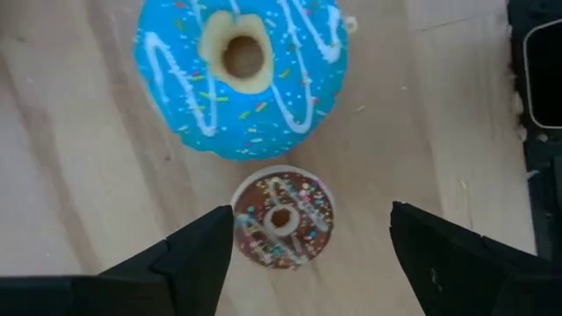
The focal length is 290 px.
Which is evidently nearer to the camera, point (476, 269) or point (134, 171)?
point (476, 269)

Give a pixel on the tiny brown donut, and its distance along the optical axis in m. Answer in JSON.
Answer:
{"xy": [283, 218], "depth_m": 0.133}

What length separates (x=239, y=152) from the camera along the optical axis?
11.5cm

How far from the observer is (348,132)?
143 mm

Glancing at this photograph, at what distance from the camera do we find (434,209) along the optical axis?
150 mm

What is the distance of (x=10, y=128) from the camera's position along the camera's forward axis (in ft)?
0.454

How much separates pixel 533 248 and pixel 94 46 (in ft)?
0.822

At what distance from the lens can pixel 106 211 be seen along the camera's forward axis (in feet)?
0.479

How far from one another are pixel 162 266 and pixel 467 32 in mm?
162

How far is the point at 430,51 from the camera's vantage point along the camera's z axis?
0.137 meters

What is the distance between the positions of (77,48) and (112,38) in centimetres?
1.8

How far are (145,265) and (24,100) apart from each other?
13.2cm

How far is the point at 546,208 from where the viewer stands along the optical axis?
0.492 ft

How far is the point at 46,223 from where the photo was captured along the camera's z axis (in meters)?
0.147

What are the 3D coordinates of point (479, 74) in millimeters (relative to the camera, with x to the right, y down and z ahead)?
(97, -43, 139)

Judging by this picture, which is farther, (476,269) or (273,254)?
(273,254)

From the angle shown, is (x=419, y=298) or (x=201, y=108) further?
(x=201, y=108)

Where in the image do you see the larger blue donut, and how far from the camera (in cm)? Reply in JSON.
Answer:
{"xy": [241, 74], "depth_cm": 11.8}

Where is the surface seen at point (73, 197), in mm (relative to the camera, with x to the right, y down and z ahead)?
(-108, 19, 145)
